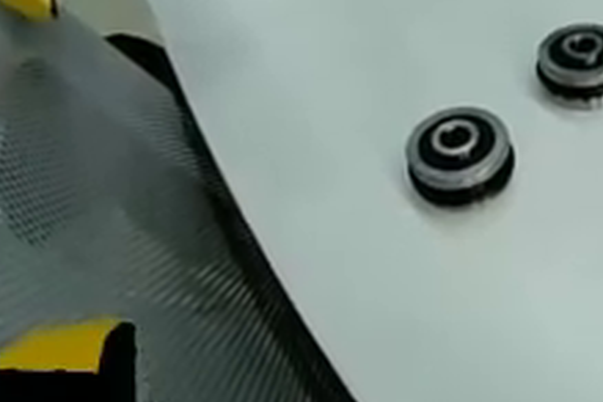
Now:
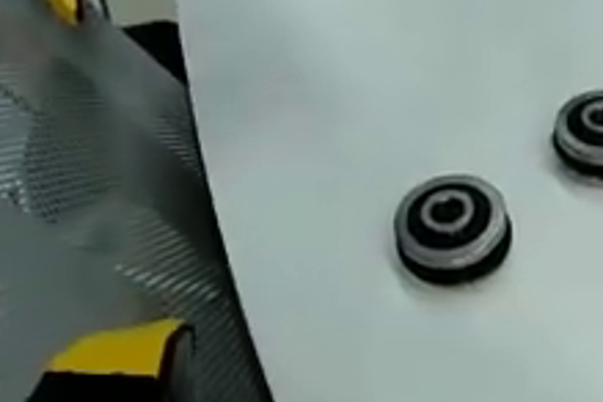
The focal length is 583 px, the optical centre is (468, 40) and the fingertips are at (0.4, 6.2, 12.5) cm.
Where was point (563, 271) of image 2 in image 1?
[561, 190]
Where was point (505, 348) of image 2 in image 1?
[518, 267]
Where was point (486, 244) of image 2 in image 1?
[491, 165]
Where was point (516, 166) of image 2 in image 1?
[507, 95]
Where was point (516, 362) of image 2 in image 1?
[530, 280]
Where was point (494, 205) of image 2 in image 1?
[496, 131]
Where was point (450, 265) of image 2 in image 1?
[460, 186]
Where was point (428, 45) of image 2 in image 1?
[404, 4]
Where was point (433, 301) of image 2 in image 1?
[448, 223]
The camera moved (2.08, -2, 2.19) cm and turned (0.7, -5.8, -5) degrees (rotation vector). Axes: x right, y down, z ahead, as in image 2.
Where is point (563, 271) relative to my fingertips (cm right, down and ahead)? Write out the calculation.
Same point in image 1: (561, 190)
Lens distortion: too large to triangulate
Estimated depth ≈ 20.0 cm
Right of the camera ≈ 3.5 cm
Down from the camera ≈ 8.4 cm
Offset = (right, down, depth) - fingertips = (3.5, 8.4, 20.0) - (0.4, 6.2, 12.5) = (3.1, 2.2, 7.5) cm
Between the fingers? no
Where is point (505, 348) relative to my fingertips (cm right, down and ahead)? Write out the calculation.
Same point in image 1: (518, 267)
Lens distortion: too large to triangulate
Estimated depth ≈ 17.7 cm
Right of the camera ≈ 1.2 cm
Down from the camera ≈ 10.4 cm
Offset = (right, down, depth) - fingertips = (1.2, 10.4, 17.7) - (0.4, 6.2, 12.5) = (0.8, 4.2, 5.2) cm
Between the fingers? no
